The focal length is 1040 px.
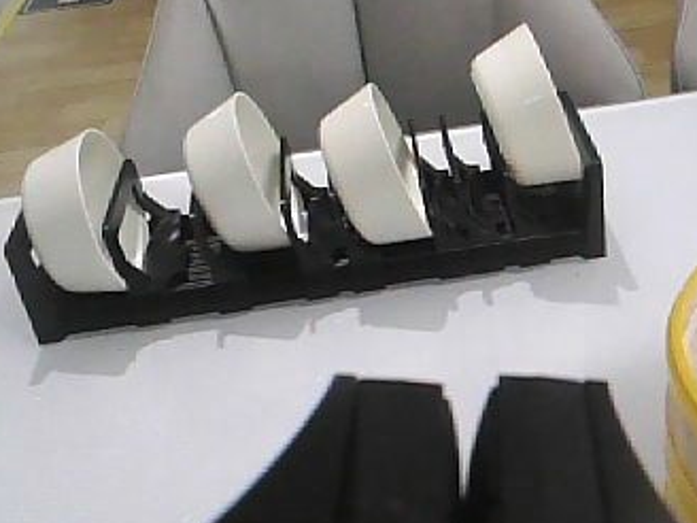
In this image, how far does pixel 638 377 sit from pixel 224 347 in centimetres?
27.6

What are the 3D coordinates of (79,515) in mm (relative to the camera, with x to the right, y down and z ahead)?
(-149, 141, 615)

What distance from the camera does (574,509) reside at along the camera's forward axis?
8.8 cm

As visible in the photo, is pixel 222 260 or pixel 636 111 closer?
pixel 222 260

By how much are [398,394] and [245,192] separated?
60.5 cm

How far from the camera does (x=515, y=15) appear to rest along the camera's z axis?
3.234ft

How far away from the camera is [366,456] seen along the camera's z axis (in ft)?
0.32

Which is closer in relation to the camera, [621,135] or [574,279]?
[574,279]

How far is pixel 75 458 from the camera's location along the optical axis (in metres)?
0.66

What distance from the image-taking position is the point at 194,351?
0.72 metres

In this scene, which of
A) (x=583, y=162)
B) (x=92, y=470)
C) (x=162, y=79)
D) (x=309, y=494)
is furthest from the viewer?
(x=162, y=79)

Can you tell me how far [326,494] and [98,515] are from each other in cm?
55.4

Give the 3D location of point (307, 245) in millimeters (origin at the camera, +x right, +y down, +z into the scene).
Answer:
(-29, -11, 739)

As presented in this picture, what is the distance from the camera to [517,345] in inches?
26.42

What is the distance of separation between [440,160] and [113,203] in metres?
0.27

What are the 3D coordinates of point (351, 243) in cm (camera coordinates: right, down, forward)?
(0.2, -1.3, 74.6)

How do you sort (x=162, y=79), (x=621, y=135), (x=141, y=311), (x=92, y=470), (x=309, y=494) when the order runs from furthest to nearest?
(x=162, y=79), (x=621, y=135), (x=141, y=311), (x=92, y=470), (x=309, y=494)

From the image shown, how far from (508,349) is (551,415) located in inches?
22.56

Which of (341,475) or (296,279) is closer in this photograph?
(341,475)

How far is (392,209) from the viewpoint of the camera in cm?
70.4

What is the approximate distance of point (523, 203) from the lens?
0.74 meters

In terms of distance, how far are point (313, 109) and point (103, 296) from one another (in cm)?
37.1

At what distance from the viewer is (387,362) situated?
67.9cm
